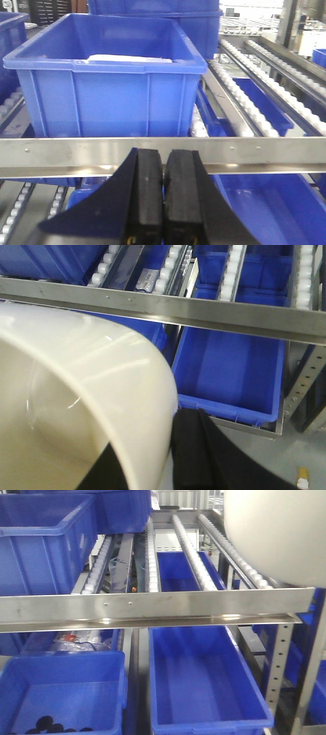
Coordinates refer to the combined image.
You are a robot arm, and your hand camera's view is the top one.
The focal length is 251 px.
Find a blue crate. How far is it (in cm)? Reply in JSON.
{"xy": [107, 76], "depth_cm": 45.2}
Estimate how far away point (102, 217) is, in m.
0.069
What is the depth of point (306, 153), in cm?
54.9
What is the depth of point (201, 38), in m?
0.909
